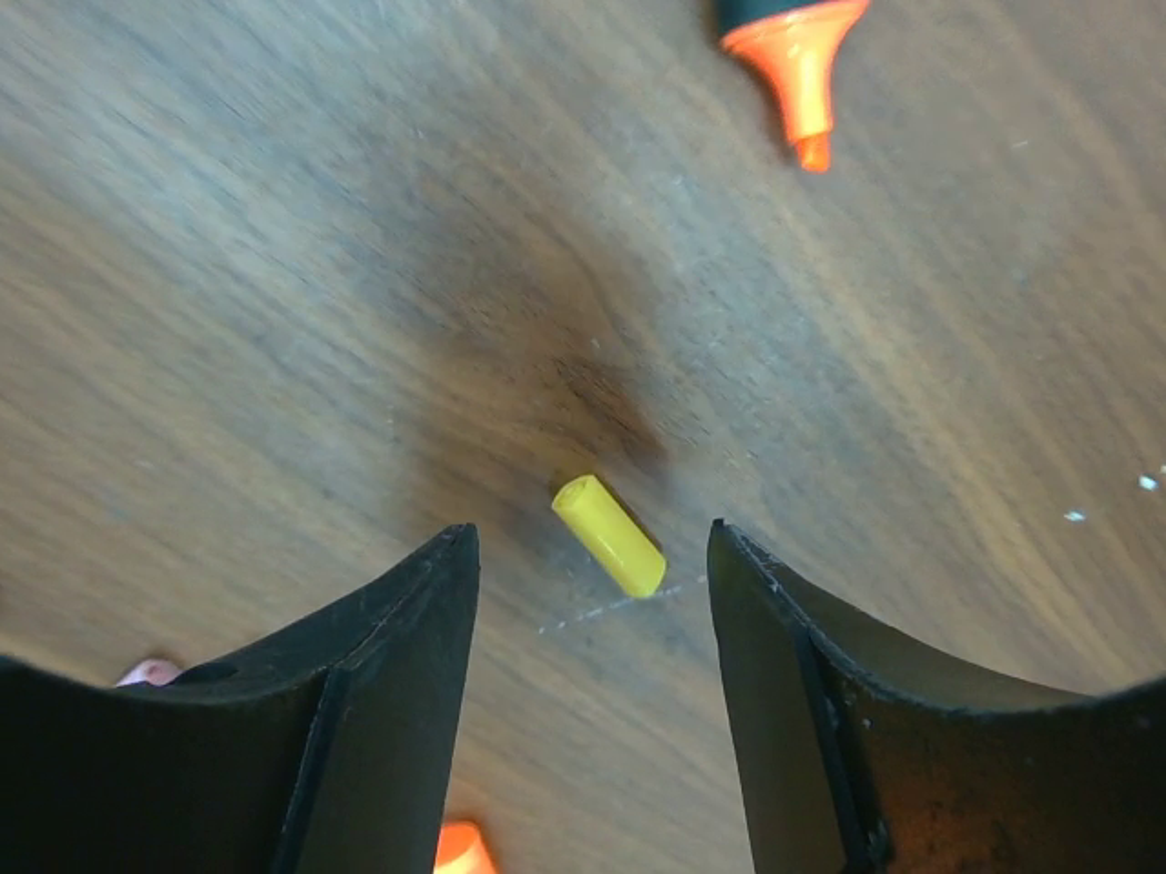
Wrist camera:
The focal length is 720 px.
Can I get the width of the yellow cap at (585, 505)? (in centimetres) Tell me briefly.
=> Around 1.2 centimetres across.
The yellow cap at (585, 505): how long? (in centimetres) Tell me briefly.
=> 3.3 centimetres or so.
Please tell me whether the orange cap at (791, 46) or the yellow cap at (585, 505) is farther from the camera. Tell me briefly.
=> It would be the yellow cap.
